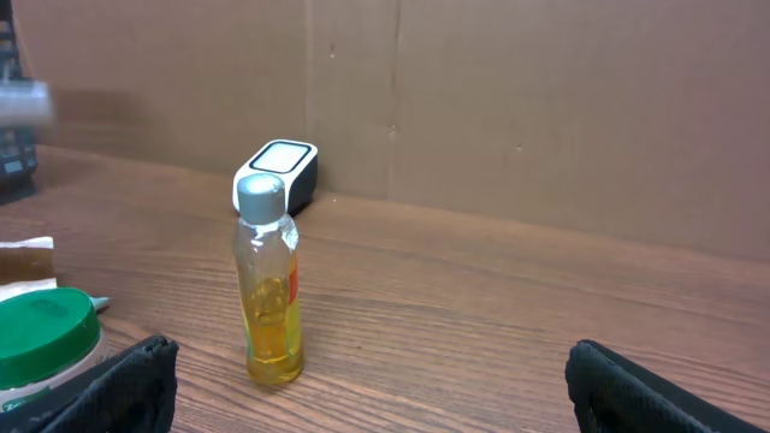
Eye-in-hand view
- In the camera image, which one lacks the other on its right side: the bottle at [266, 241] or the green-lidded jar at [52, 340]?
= the bottle
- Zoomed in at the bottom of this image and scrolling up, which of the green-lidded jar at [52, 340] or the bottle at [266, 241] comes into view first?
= the green-lidded jar
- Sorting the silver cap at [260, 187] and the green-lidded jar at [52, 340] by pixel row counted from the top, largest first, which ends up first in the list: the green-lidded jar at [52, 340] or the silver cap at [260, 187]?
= the green-lidded jar
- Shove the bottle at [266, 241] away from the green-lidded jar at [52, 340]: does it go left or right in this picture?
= right
